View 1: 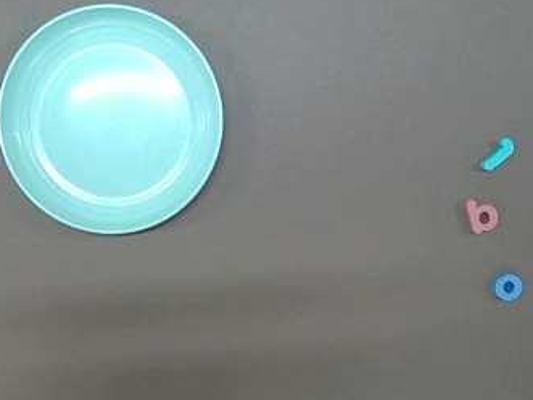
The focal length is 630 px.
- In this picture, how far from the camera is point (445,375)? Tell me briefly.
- Looks like 24.2 in.
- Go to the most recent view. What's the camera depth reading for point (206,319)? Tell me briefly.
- About 22.9 in.
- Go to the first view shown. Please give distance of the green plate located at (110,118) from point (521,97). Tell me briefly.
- About 14.5 in.
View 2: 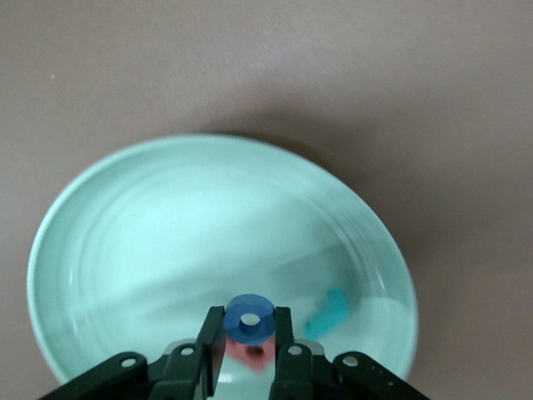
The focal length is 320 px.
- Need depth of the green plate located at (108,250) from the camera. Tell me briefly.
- Its depth is about 7.0 in.
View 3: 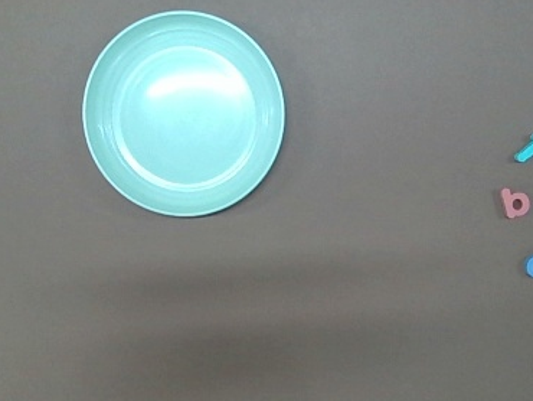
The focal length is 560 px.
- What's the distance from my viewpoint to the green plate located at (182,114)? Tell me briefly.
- Depth: 22.1 in.
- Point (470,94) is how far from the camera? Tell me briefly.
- It's 22.6 in away.
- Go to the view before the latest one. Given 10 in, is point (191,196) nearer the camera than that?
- Yes.
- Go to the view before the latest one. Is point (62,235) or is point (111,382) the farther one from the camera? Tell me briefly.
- Point (62,235) is the farther one.
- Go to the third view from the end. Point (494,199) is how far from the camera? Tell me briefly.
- Somewhere near 23.9 in.
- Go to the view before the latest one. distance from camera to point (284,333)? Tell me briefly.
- The depth is 5.3 in.
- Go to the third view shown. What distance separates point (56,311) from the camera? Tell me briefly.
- Depth: 23.0 in.
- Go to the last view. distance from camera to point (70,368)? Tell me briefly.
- I'd estimate 23.2 in.
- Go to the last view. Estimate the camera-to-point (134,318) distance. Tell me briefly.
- Its depth is about 23.1 in.
